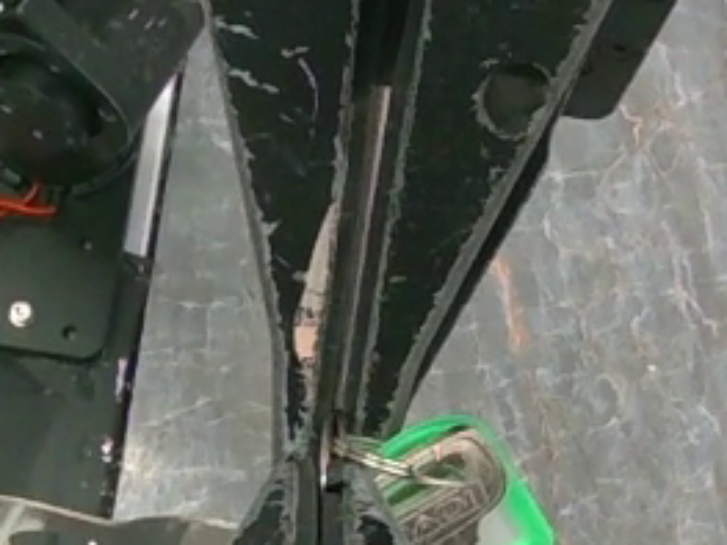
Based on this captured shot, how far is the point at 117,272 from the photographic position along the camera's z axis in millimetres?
501

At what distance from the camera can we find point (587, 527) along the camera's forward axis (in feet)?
1.692

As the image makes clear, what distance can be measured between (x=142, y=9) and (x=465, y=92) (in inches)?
11.42

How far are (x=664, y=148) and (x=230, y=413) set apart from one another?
0.250m

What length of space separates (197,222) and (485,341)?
13.8cm

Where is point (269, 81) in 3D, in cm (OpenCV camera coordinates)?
(-1.1, -2.2, 13.8)

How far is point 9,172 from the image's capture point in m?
0.498

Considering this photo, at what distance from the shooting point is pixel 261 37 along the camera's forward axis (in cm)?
13.4

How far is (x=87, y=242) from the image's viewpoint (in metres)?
0.502

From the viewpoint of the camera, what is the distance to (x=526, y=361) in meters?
0.536

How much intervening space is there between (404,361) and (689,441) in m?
0.416

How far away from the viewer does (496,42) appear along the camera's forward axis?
13.0cm

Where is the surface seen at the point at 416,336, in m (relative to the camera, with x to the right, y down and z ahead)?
(0.007, 0.008, 0.152)

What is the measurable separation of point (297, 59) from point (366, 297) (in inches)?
1.25

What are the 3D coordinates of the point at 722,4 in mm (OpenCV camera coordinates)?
(183, -136, 624)

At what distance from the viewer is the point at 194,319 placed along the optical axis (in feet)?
1.677

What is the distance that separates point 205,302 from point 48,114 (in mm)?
135

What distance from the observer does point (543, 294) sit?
549mm
